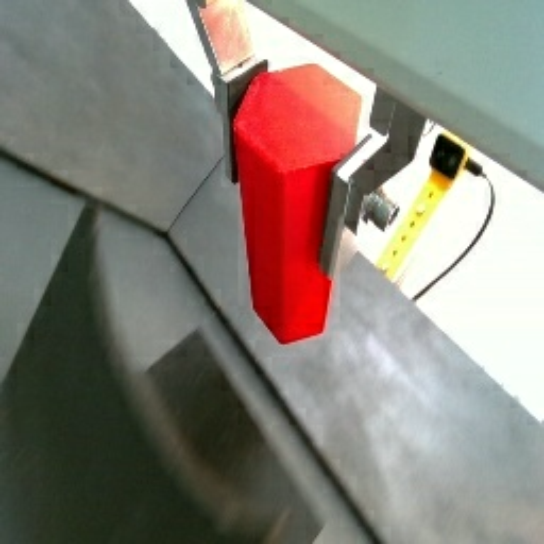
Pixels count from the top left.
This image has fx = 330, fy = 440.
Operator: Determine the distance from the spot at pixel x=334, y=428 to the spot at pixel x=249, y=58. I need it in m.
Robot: 0.256
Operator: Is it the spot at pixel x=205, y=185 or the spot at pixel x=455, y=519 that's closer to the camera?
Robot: spot at pixel x=455, y=519
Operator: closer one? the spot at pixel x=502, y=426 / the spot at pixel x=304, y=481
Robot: spot at pixel x=304, y=481
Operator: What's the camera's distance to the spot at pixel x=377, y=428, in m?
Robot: 0.312
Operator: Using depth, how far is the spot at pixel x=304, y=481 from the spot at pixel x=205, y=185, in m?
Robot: 0.349
